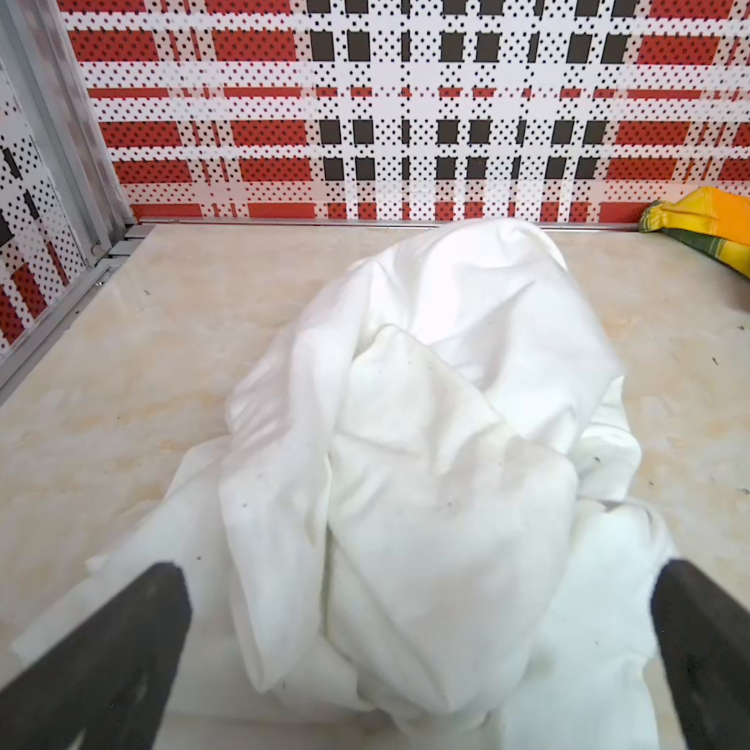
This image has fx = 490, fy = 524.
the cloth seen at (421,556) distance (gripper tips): 73 millimetres.
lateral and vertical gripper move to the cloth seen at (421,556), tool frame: Right by 2 millimetres / down by 53 millimetres.
